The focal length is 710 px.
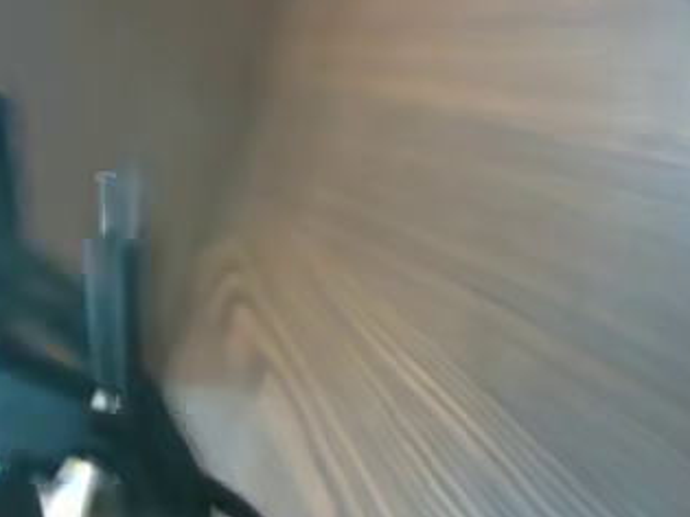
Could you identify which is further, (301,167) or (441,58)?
(301,167)

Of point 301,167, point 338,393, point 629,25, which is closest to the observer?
point 629,25

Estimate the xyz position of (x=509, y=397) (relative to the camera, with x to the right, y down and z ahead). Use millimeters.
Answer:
(72, 61, 307)

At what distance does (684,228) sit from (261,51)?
2.140 feet

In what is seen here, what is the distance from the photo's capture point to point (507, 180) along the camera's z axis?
1.113 feet

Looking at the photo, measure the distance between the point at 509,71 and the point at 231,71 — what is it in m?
0.545

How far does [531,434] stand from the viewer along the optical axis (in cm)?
29.1

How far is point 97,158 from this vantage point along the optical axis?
820 millimetres

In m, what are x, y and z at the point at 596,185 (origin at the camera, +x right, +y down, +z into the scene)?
(0.103, -0.030, 0.283)

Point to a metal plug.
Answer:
[108, 259]

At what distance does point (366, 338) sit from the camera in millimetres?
440

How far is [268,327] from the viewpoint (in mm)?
609

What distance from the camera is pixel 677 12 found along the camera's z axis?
261mm

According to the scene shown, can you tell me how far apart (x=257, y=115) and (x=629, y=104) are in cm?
54.5

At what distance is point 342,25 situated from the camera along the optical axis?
0.590 m

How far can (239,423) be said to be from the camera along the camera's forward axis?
626 millimetres

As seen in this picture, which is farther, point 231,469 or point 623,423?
point 231,469

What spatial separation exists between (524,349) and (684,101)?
0.120m
